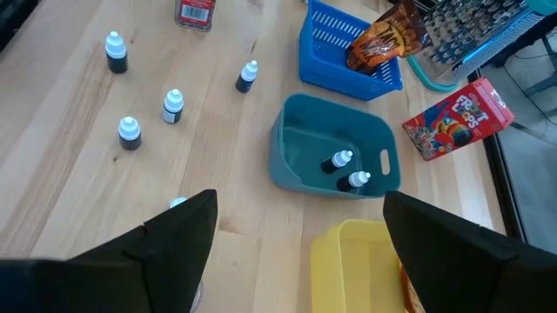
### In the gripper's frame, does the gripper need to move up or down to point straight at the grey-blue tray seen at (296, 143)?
Shift down.

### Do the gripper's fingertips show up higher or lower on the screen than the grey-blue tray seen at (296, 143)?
The gripper's fingertips are lower in the picture.

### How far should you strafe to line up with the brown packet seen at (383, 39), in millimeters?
I'd say 144 mm to the right.

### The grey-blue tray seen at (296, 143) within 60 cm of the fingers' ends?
Yes.

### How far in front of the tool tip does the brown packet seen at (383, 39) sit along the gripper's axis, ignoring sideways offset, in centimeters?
Around 34.8 cm to go.

